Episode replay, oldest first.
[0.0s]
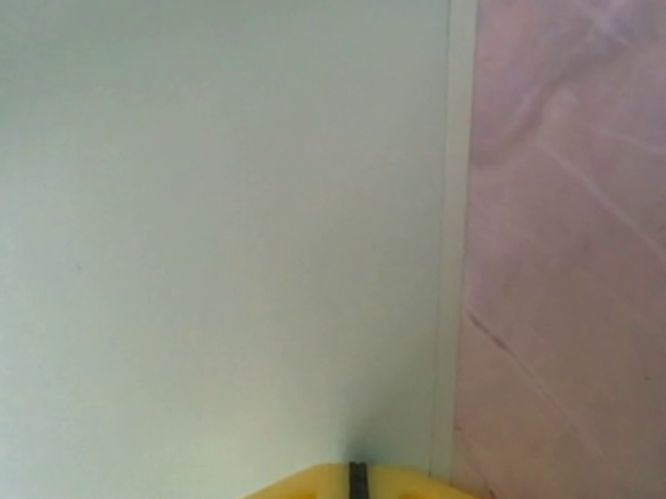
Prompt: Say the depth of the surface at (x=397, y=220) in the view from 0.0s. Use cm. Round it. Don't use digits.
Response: eight centimetres

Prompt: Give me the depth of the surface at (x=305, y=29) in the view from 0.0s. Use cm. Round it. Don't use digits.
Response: seven centimetres

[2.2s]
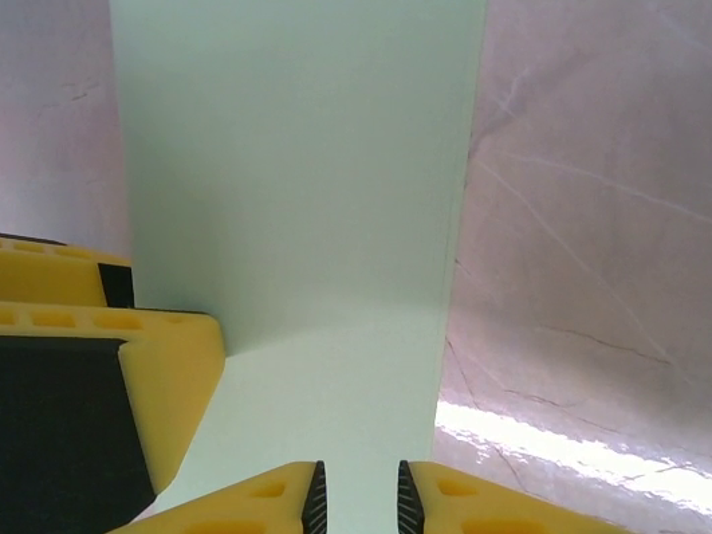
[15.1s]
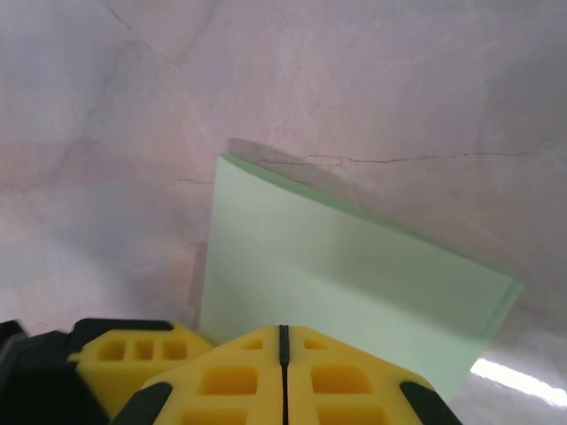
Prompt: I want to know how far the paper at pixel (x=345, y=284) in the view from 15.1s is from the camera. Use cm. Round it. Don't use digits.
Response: eleven centimetres

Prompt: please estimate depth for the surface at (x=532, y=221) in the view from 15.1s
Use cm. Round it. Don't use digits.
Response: eight centimetres

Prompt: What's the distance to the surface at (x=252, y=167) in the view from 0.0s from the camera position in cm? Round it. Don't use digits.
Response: nine centimetres

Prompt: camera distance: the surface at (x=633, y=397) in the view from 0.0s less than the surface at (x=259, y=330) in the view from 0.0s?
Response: yes

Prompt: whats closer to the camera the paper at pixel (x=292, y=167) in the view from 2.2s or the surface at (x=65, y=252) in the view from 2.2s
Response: the paper at pixel (x=292, y=167) in the view from 2.2s

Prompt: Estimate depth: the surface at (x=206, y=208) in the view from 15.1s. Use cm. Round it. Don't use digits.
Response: fourteen centimetres

